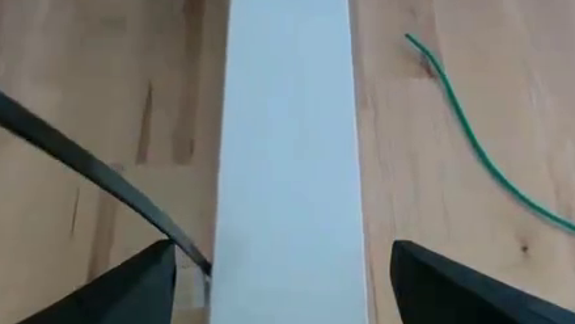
- The point at column 39, row 185 or the point at column 376, row 5: which one is nearer the camera?
= point at column 39, row 185
- The point at column 0, row 147 or the point at column 92, row 295: which one is nearer the camera?
= point at column 92, row 295
- What's the depth of the point at column 199, row 148 in this frame? I need it in mm.
= 204
- Work out how far the point at column 435, row 171 is from the camera's viewpoint. I need it in mm.
= 215
- What's the camera depth reading for the point at column 421, row 197? I need it in mm.
= 208
- Can you estimate how far the point at column 39, row 185 is from the point at column 435, row 171? I need it in mm.
= 189
- I'm wondering how far the point at column 376, row 5 is from the point at column 92, row 295. I need it in mm.
= 235
